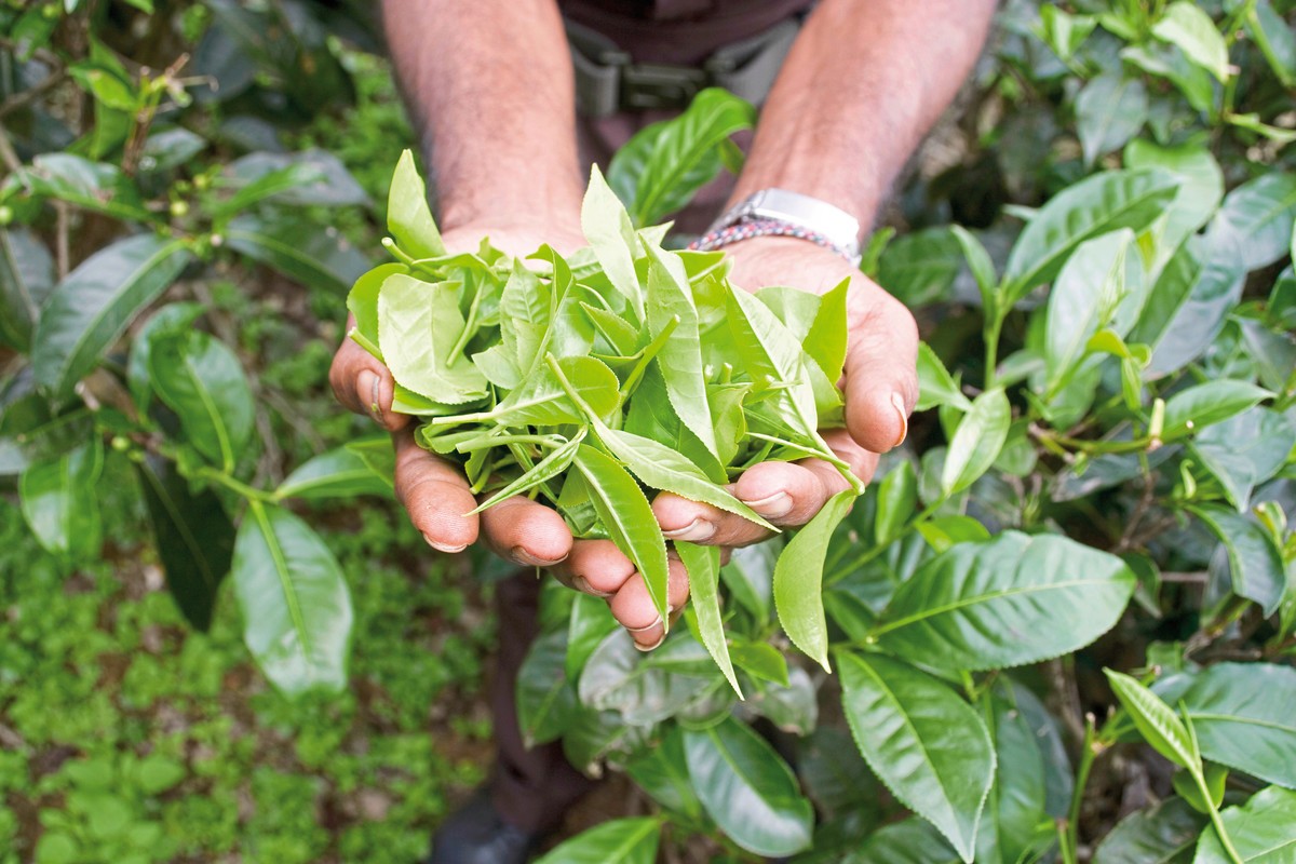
hey which is further back, the handful of tea leaves or the silver wristwatch
The silver wristwatch
Quick sanity check: the beaded bracelet more than 30 cm out from the camera?
Yes
The belt buckle or the surface at (507, 180), farther from camera?
The belt buckle
Range to the surface at (1170, 278)?
56.1 cm
How long would a straight line from the beaded bracelet @ (763, 232) to the belt buckle @ (660, 85) be?
22.6 cm
